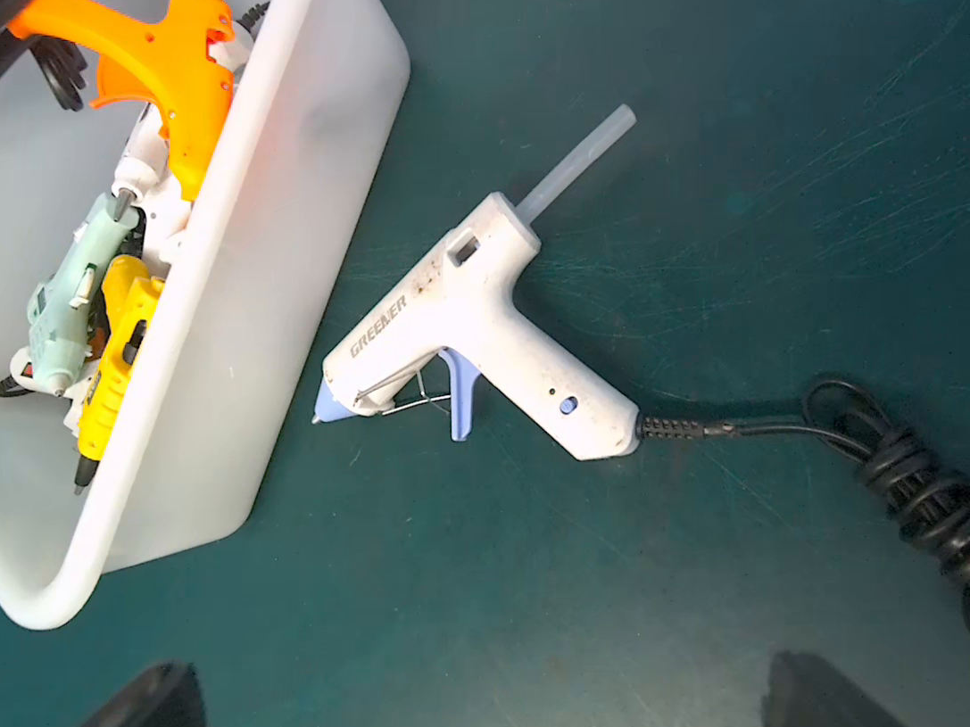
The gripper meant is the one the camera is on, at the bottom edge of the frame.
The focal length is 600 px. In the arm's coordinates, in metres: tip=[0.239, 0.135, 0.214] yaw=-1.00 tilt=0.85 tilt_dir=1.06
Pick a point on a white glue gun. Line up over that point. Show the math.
White glue gun: pixel (476, 320)
Spot straight below the gripper: (691, 597)
Gap right in the picture ~ -0.090 m
Gap up in the picture ~ 0.127 m
Picture right, in the arm's axes = (cos(yaw), sin(yaw)) = (cos(-1.00), sin(-1.00)) = (0.540, -0.841)
Picture up, in the arm's axes = (-sin(yaw), cos(yaw)) = (0.841, 0.540)
Move = gap right * picture right + gap up * picture up = -0.090 * (0.540, -0.841) + 0.127 * (0.841, 0.540) = (0.058, 0.144) m
New position = tip + move = (0.239, 0.135) + (0.058, 0.144) = (0.297, 0.279) m
Distance to move = sqrt(0.058**2 + 0.144**2) = 0.155 m
Lined up already (within 0.02 m)? 0.155 >= 0.02, so no
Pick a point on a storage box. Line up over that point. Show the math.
Storage box: pixel (345, 88)
Spot straight below the gripper: (691, 597)
Gap right in the picture ~ -0.162 m
Gap up in the picture ~ 0.264 m
Picture right, in the arm's axes = (cos(yaw), sin(yaw)) = (cos(-1.00), sin(-1.00)) = (0.540, -0.841)
Picture up, in the arm's axes = (-sin(yaw), cos(yaw)) = (0.841, 0.540)
Move = gap right * picture right + gap up * picture up = -0.162 * (0.540, -0.841) + 0.264 * (0.841, 0.540) = (0.135, 0.279) m
New position = tip + move = (0.239, 0.135) + (0.135, 0.279) = (0.374, 0.414) m
Distance to move = sqrt(0.135**2 + 0.279**2) = 0.310 m
Lined up already (within 0.02 m)? 0.310 >= 0.02, so no
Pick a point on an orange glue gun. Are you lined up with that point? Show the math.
Orange glue gun: pixel (160, 66)
Spot straight below the gripper: (691, 597)
Gap right in the picture ~ -0.239 m
Gap up in the picture ~ 0.259 m
Picture right, in the arm's axes = (cos(yaw), sin(yaw)) = (cos(-1.00), sin(-1.00)) = (0.540, -0.841)
Picture up, in the arm's axes = (-sin(yaw), cos(yaw)) = (0.841, 0.540)
Move = gap right * picture right + gap up * picture up = -0.239 * (0.540, -0.841) + 0.259 * (0.841, 0.540) = (0.089, 0.341) m
New position = tip + move = (0.239, 0.135) + (0.089, 0.341) = (0.328, 0.476) m
Distance to move = sqrt(0.089**2 + 0.341**2) = 0.352 m
Lined up (within 0.02 m)? 0.352 >= 0.02, so no
